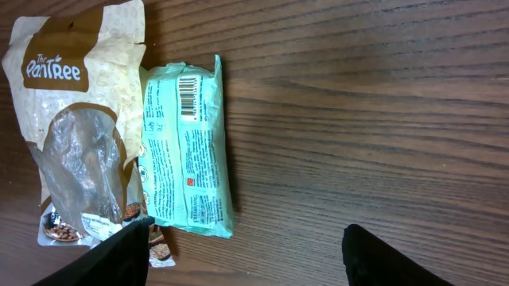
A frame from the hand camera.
- Are my finger tips less than 0.4 metres off from the brown snack pouch near (71, 60)?
- Yep.
- Are my finger tips less than 0.06 metres off from the teal packet near (183, 152)?
- Nope.
